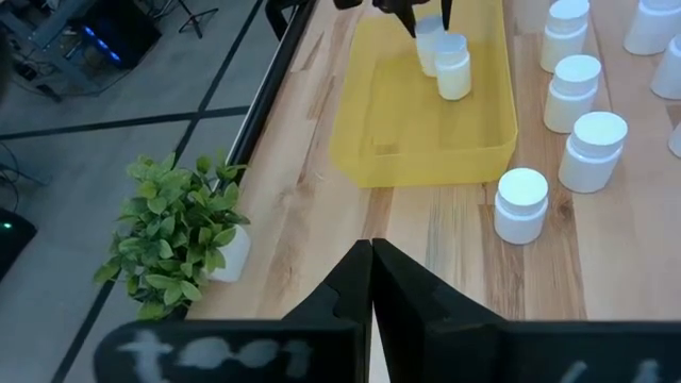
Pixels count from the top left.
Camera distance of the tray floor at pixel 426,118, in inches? 17.1 in
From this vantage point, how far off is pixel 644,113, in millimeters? 341 mm
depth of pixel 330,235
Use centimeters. 39.3 cm
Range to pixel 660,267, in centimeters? 27.2 cm
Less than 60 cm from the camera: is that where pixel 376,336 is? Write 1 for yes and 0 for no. 1
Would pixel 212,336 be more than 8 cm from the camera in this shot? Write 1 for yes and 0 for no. 0
